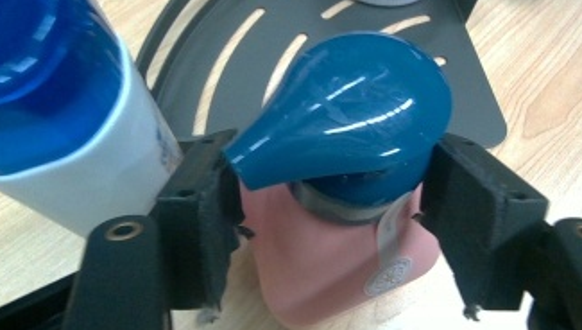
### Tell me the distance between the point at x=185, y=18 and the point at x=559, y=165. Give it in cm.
26.7 centimeters

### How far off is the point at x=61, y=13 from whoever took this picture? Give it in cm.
6.5 centimeters

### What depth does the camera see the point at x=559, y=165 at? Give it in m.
0.232 meters

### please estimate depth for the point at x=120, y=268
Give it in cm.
6.1 centimeters

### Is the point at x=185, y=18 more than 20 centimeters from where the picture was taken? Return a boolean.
true

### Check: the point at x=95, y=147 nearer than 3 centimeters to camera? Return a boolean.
false

